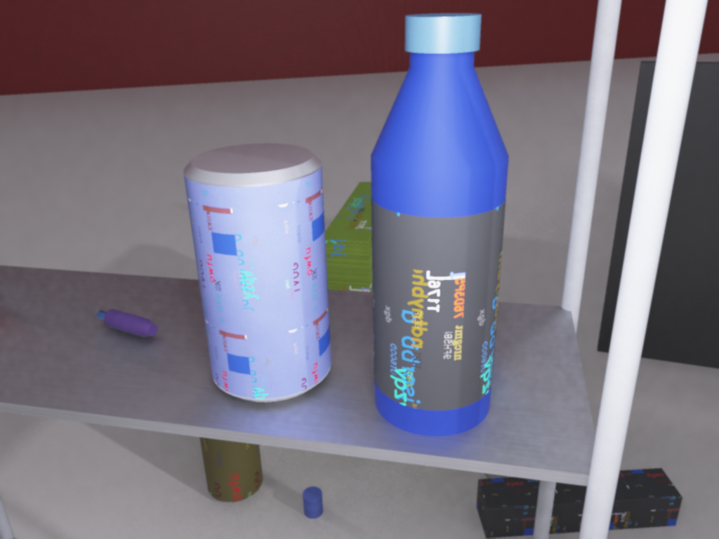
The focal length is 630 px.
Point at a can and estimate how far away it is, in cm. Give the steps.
Position in the image: (261, 267)
Opposite edges: (250, 144), (275, 400)
Size in the image = √((275 - 250)² + (400 - 144)²) = 257 px
True size ≈ 13.1 cm
Distance from the camera = focal length · true size / size in the image = 630 · 13.1 / 257 = 32.1 cm
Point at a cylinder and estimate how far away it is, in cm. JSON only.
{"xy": [312, 502], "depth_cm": 65.7}
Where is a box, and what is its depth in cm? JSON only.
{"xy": [630, 507], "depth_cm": 63.2}
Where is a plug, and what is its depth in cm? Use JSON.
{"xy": [128, 323], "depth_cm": 39.0}
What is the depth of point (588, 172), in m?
0.372
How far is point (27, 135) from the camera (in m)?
2.501
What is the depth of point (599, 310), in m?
1.070
